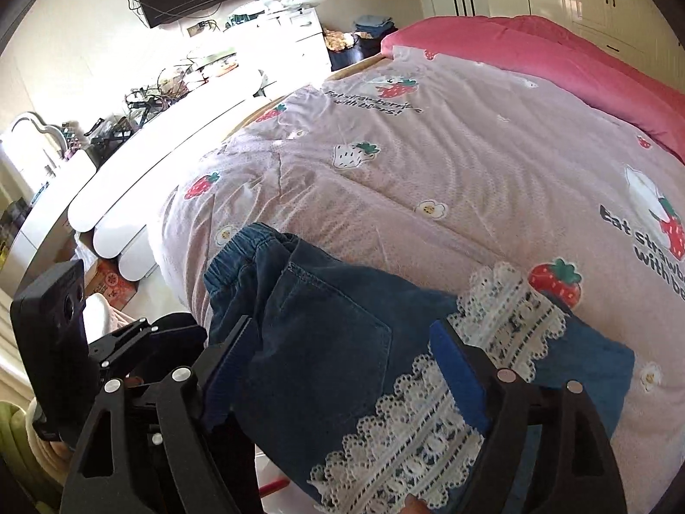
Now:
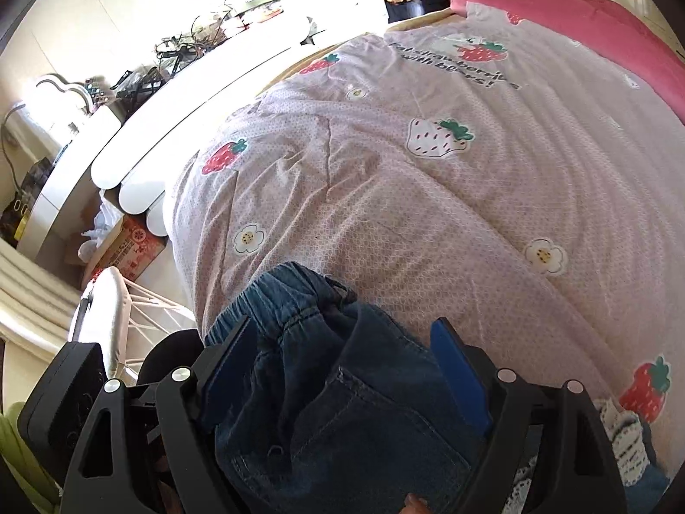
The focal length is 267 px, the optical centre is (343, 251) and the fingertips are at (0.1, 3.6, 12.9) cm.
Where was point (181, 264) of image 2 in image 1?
[171, 264]
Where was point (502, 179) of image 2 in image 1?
[398, 172]
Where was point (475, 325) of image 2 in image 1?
[381, 252]
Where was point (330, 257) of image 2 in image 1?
[283, 229]
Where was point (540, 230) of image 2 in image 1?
[426, 196]
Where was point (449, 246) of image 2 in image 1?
[361, 215]
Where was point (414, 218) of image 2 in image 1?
[337, 203]
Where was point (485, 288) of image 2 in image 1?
[386, 232]
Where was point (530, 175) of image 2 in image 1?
[419, 166]
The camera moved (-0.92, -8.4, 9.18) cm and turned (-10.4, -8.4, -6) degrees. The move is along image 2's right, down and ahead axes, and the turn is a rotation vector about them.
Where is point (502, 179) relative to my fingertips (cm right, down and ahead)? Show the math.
Match in image 1: (398, 172)
Lens distortion: too large to triangulate
Depth by eye ≈ 19.2 cm
Right of the camera ≈ 13.5 cm
Down from the camera ≈ -6.2 cm
Offset = (right, down, depth) − fingertips = (13.5, -6.2, 19.2) − (0.1, 3.6, 12.9) = (13.4, -9.8, 6.3) cm
Between the fingers? no
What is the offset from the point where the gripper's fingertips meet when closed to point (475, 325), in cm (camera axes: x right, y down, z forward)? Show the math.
Match in image 1: (381, 252)
Lens distortion: too large to triangulate
Depth by eye ≈ 14.9 cm
Right of the camera ≈ 8.3 cm
Down from the camera ≈ 4.6 cm
Offset = (right, down, depth) − fingertips = (8.3, 4.6, 14.9) − (0.1, 3.6, 12.9) = (8.2, 1.0, 2.0) cm
Between the fingers? no
